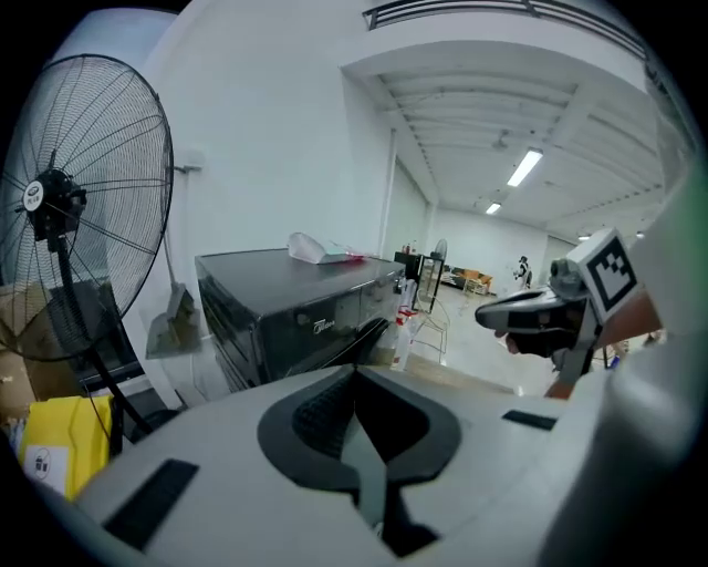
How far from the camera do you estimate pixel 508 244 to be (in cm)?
434.2

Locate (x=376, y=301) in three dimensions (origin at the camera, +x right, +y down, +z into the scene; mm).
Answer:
(60, 50, 429)

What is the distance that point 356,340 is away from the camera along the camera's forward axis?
1.269 feet

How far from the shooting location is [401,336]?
1.146m

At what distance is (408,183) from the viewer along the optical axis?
3125 mm

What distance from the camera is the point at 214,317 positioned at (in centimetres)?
33.7

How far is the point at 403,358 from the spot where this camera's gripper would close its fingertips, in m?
1.253

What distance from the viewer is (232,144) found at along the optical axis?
570mm

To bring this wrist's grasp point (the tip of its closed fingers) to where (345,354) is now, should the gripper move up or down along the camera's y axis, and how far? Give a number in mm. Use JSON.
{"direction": "down", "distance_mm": 109}

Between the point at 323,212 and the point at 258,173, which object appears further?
the point at 323,212

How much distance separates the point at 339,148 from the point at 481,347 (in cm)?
303.3

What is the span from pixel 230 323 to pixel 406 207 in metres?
3.728

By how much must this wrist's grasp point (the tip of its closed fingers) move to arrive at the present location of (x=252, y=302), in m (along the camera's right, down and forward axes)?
(-0.146, -0.026, 0.099)

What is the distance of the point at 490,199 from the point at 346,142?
481.7 centimetres

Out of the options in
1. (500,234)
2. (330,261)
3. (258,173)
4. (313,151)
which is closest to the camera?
(330,261)

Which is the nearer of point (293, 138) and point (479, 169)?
point (293, 138)

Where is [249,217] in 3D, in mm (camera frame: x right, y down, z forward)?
(-558, -349, 782)

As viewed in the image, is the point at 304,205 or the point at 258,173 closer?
the point at 258,173

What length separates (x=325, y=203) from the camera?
1.222 metres

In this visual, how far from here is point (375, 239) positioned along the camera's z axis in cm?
210.9

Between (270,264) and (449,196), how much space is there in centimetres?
592.2

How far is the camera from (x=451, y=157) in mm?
2428

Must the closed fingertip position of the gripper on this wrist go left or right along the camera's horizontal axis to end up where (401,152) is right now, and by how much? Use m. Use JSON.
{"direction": "right", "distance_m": 0.773}

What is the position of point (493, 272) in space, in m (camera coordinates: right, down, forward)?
(4.810, -0.333, 4.761)

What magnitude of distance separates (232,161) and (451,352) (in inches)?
108.31

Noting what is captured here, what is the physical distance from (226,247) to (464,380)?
2103 mm

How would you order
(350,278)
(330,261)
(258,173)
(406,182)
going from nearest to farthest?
1. (350,278)
2. (330,261)
3. (258,173)
4. (406,182)
